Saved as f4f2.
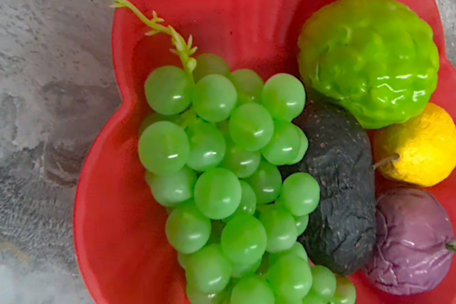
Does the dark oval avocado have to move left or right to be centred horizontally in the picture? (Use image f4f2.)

left

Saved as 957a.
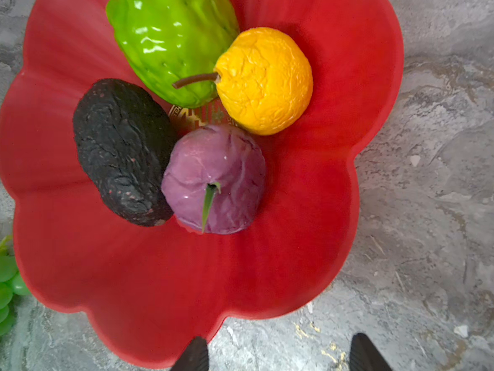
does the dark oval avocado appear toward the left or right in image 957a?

left

